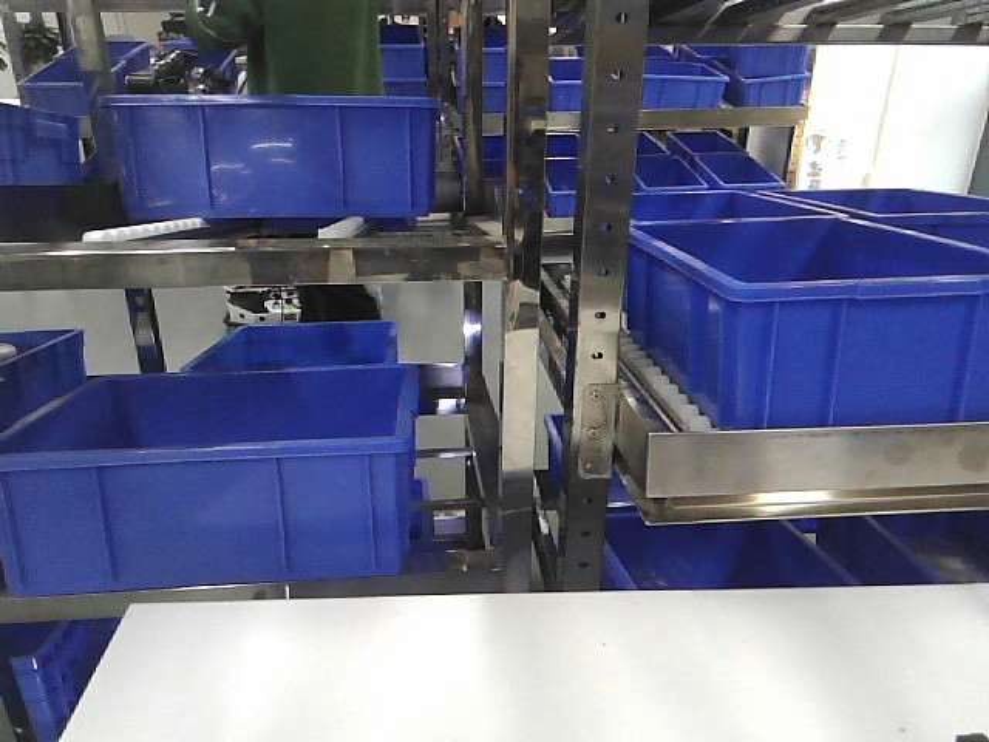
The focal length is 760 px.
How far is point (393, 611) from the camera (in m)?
0.78
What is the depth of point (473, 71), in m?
1.38
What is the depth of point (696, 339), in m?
0.86
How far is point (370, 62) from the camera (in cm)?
218.9
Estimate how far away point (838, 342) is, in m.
0.75
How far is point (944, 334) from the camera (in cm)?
75.6
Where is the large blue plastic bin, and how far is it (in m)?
(223, 475), 0.851 m
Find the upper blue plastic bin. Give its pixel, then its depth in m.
(178, 155), 1.114 m
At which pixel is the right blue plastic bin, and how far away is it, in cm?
(791, 320), 74.4 cm
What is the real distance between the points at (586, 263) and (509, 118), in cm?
17.1
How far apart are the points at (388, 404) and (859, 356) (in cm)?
67.3
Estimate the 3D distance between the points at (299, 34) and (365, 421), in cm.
131.7
